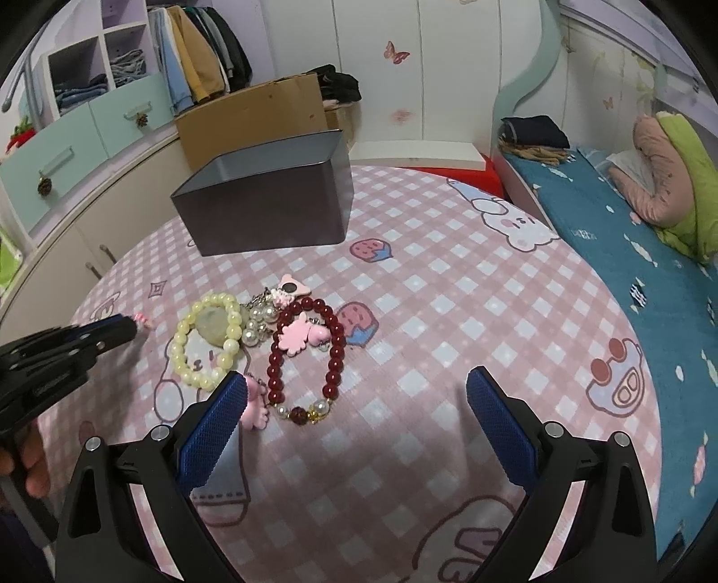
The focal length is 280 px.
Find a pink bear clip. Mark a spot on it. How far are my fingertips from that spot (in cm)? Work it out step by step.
Where the fingertips would meet: pixel (355, 375), depth: about 12.9 cm
Pink bear clip: pixel (300, 332), depth: about 15.7 cm
Forward = object depth - fingertip depth = 15.7 - 12.9 = 2.8 cm
Right of the fingertips: about -3.1 cm
Down from the fingertips: about -1.7 cm
Total distance = sqrt(forward^2 + right^2 + down^2) = sqrt(2.8^2 + (-3.1)^2 + (-1.7)^2) = 4.5 cm
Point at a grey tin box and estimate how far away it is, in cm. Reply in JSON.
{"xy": [282, 193], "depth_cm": 18.3}
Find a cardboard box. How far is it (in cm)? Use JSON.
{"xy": [282, 108], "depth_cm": 64.1}
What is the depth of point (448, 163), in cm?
108.2
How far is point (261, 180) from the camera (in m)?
0.175
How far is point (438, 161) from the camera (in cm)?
108.8
